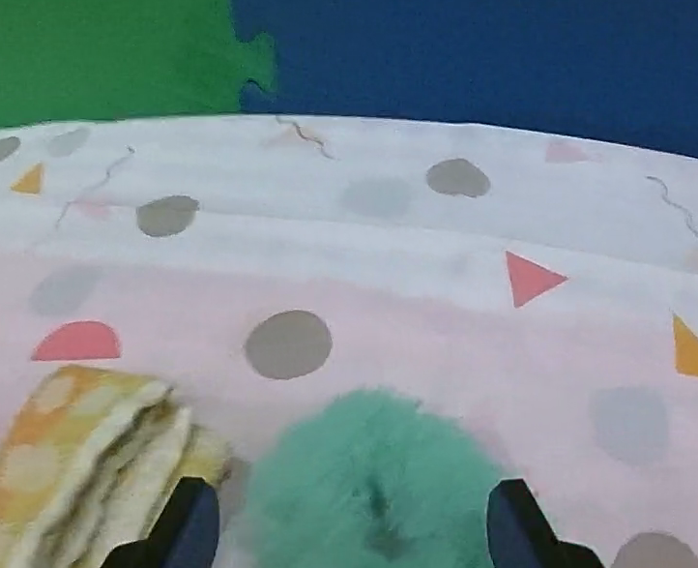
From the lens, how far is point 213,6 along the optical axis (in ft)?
1.025

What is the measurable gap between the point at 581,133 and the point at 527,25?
0.227 feet

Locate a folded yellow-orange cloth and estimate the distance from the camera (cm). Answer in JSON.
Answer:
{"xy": [70, 493], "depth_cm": 13.2}

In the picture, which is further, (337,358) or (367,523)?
(337,358)

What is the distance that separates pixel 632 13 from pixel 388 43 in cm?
13.4

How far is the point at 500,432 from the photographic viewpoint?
17.8 cm

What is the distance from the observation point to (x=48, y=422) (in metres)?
0.153

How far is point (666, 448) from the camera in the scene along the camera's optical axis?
0.169 m

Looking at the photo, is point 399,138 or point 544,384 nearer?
point 544,384

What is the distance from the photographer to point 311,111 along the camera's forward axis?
34.3 centimetres

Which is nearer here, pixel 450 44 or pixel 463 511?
pixel 463 511

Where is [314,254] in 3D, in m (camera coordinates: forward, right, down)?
(0.242, -0.014, -0.012)

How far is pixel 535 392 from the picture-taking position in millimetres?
188

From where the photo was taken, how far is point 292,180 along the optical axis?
283 millimetres

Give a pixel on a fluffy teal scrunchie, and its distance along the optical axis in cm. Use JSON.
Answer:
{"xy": [381, 543], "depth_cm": 14.9}

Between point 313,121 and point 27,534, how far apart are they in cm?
26.0

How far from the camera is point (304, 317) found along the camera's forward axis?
21.7cm

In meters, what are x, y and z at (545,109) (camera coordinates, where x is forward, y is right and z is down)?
(0.310, 0.109, -0.098)

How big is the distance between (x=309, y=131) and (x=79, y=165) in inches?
5.21
